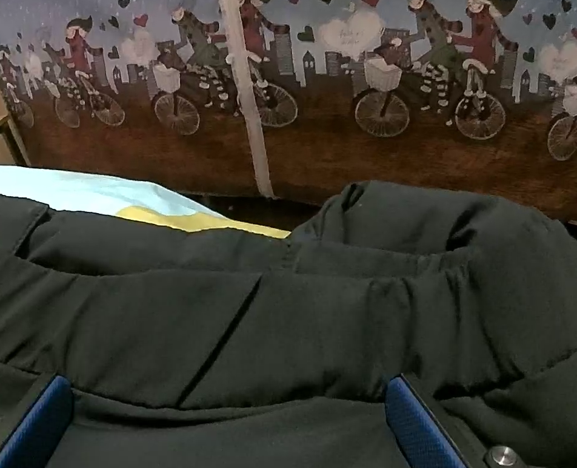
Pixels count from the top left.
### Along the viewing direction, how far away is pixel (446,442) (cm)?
7.4 centimetres

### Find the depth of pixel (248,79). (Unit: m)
0.591 metres

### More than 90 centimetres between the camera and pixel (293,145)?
no

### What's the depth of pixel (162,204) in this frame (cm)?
28.1 centimetres

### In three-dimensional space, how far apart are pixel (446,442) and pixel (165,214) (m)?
0.250 metres

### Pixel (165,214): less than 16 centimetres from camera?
no

